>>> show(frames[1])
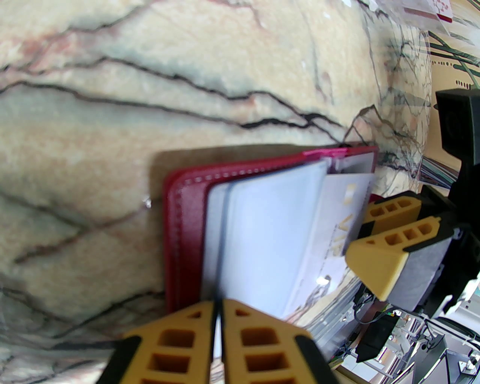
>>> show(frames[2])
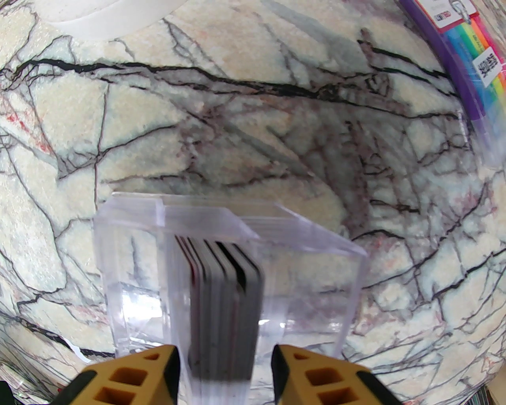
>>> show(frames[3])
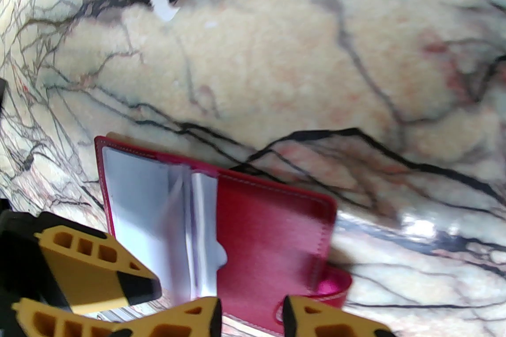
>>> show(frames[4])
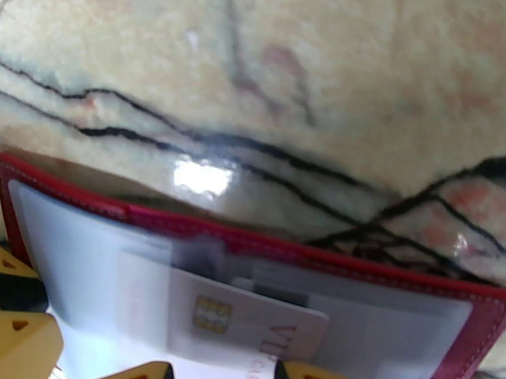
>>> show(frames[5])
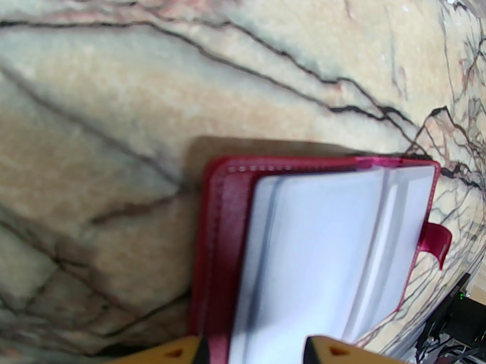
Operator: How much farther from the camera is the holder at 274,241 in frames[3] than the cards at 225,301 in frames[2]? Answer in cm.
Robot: 6.4 cm
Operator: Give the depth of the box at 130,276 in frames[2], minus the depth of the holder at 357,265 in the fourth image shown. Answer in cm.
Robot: 7.2 cm
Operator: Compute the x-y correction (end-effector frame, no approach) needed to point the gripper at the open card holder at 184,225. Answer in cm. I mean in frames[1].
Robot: left by 0.4 cm and up by 4.1 cm
